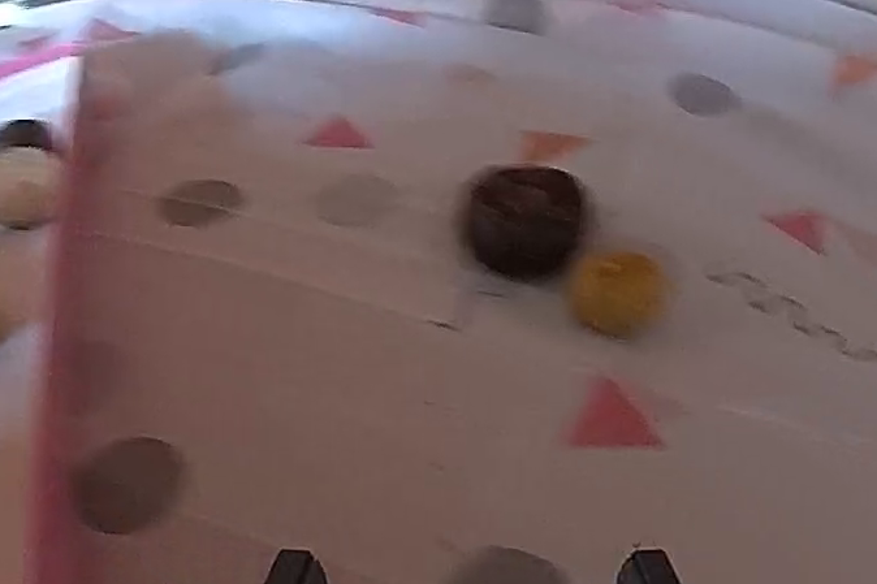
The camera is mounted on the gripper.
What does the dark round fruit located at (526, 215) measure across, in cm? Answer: 3.7 cm
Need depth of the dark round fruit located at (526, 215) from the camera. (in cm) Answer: 24.1 cm
